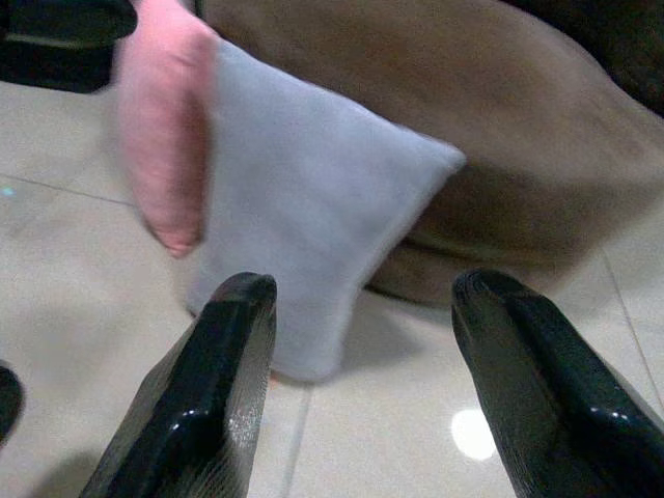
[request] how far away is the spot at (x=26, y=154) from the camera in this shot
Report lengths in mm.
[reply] 864 millimeters.
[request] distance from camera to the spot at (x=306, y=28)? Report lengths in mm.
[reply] 514 millimeters.
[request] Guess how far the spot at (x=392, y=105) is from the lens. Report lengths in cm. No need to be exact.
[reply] 47 centimeters.
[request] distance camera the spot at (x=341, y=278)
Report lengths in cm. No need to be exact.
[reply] 47 centimeters.
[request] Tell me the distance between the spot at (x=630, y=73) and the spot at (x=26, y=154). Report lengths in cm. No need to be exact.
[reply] 109 centimeters.
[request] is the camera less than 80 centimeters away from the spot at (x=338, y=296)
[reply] Yes.
